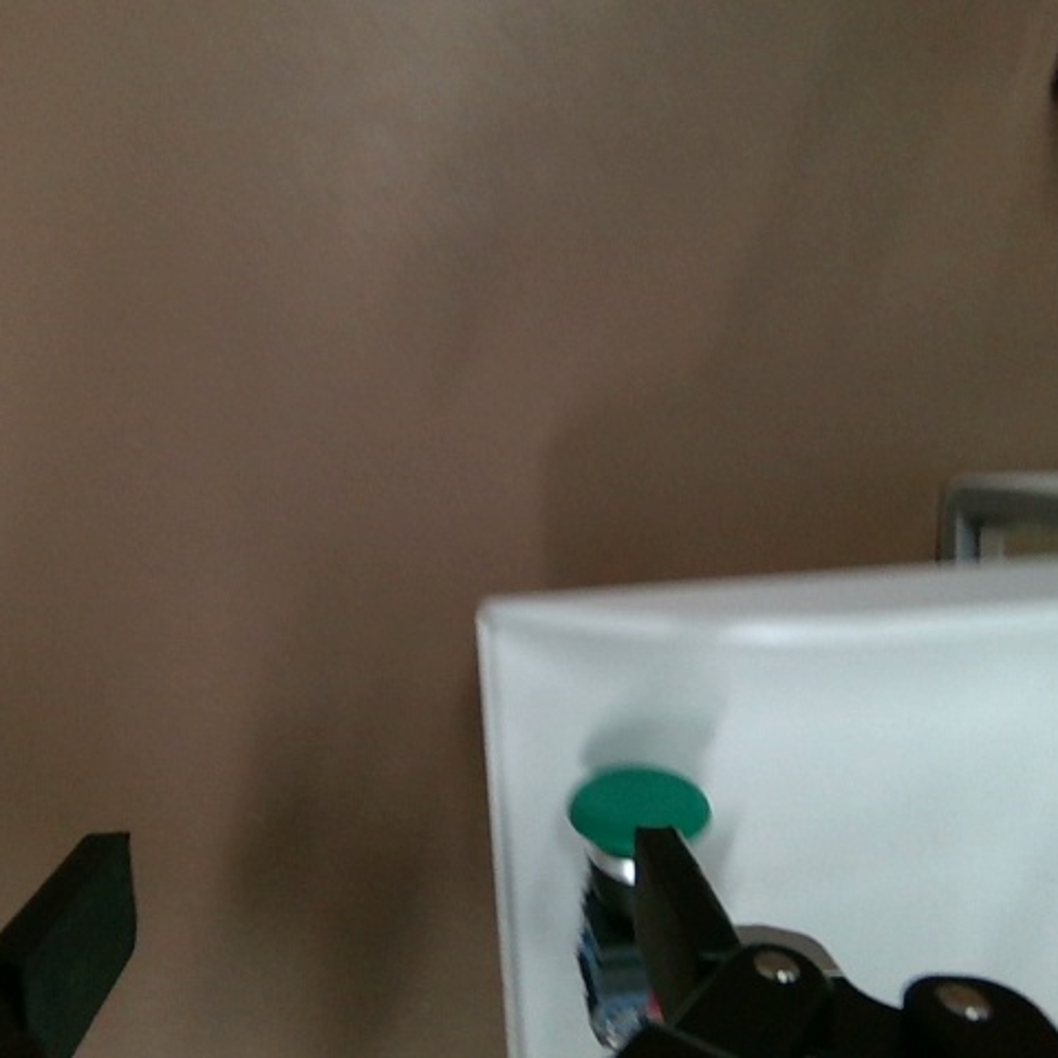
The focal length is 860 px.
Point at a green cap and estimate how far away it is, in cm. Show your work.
Position in the image: (618, 803)
Endpoints: (574, 827), (696, 789)
Span in pixels = sqrt((696 - 574)^2 + (827 - 789)^2) = 128 px
True span ≈ 3.4 cm
Depth = focal length * true span / span in pixels = 860 * 3.4 / 128 = 22.8 cm
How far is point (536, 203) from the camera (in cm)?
30.0
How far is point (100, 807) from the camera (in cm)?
34.1
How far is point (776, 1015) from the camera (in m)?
0.10
